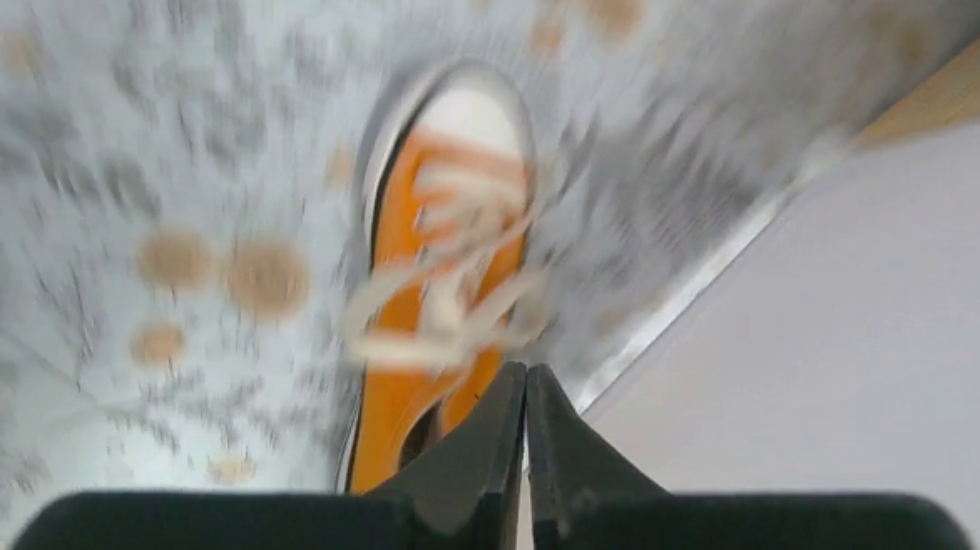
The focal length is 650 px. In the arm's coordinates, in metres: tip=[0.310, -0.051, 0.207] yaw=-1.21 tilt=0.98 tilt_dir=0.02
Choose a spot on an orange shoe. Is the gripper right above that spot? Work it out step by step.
Orange shoe: at (447, 206)
Going straight down, the gripper lands at: (400, 351)
Offset right in the image ≈ 0.033 m
Offset up in the image ≈ 0.064 m
Image right, in the arm's axes = (cos(yaw), sin(yaw)) = (cos(-1.21), sin(-1.21)) = (0.353, -0.936)
Image up, in the arm's axes = (-sin(yaw), cos(yaw)) = (0.936, 0.353)
Move = offset right × image right + offset up × image up = 0.033 × (0.353, -0.936) + 0.064 × (0.936, 0.353) = (0.072, -0.008) m
Goal = tip + move = (0.310, -0.051) + (0.072, -0.008) = (0.382, -0.059) m
Length of the move = √(0.072² + (-0.008)²) = 0.072 m
Lined up (within 0.02 m)? 0.072 ≥ 0.02, so no
